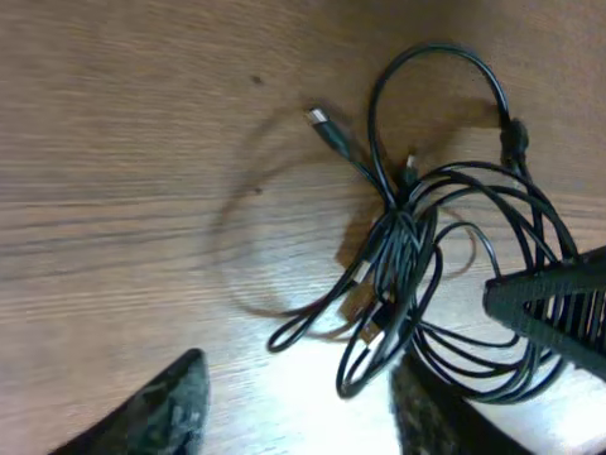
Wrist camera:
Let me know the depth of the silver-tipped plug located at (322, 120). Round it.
0.20 m.
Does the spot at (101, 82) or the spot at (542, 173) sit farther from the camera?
The spot at (542, 173).
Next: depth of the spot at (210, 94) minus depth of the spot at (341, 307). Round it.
-0.07 m.
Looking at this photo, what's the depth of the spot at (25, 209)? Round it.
0.15 m.
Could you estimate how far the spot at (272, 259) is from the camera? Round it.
0.21 m.
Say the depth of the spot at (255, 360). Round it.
0.22 m.
